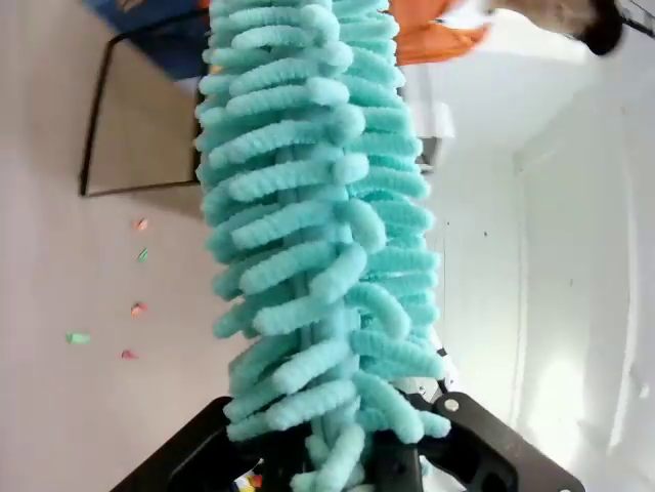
> The duster at (307, 224) vs the point at (565, 94), which is nearer the lens?
The duster at (307, 224).
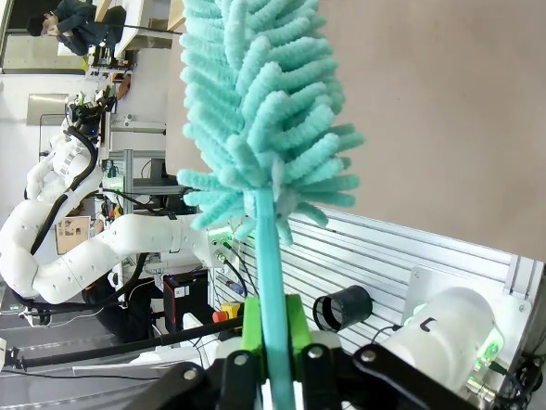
> The point at (315, 256) vs the point at (13, 80), which is nearer the lens?
The point at (315, 256).
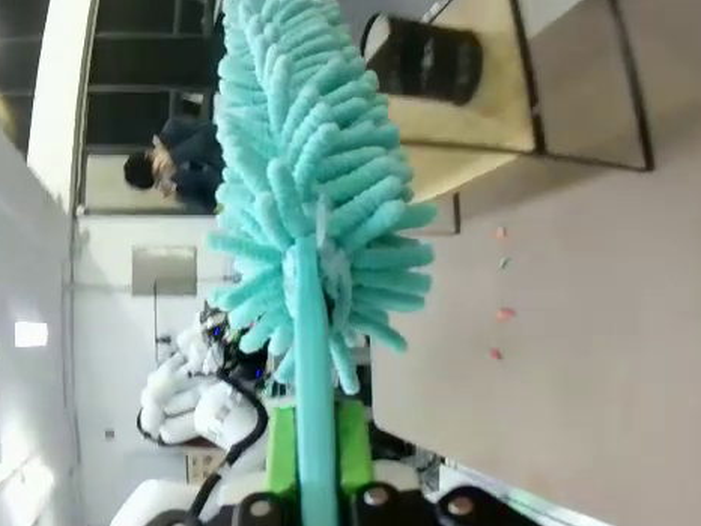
> The shelf at (500, 83) vs the point at (179, 90), which is nearer the lens?
The shelf at (500, 83).
